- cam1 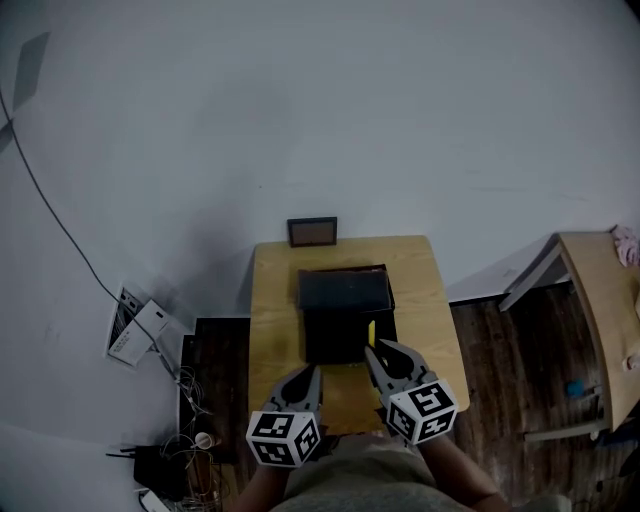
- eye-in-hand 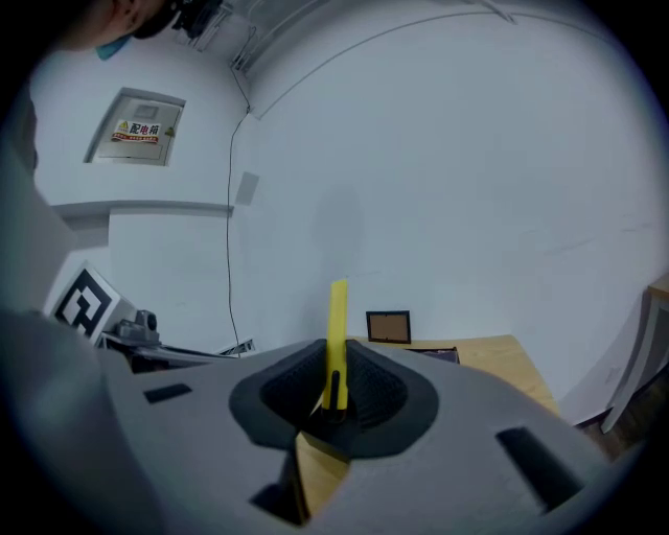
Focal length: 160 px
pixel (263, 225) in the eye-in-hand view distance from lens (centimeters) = 82.2
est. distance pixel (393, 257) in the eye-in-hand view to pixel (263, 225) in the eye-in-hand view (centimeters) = 70.3
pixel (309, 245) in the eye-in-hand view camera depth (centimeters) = 66.3
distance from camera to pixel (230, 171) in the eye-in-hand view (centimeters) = 80.8
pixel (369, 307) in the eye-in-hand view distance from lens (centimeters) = 54.5
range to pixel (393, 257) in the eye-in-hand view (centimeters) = 48.4
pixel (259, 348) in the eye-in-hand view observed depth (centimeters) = 85.5
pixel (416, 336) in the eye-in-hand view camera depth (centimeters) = 45.8
